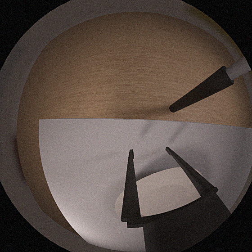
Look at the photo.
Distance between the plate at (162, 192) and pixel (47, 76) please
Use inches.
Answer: Approximately 92.7 in.
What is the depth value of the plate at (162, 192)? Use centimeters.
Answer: 14.4 cm.
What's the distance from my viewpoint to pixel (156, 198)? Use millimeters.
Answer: Looks like 145 mm.
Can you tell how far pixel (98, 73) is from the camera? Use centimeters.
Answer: Estimated at 91.4 cm.
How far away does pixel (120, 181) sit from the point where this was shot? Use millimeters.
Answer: It's 160 mm away.
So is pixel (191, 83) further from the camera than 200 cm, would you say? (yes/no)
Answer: No
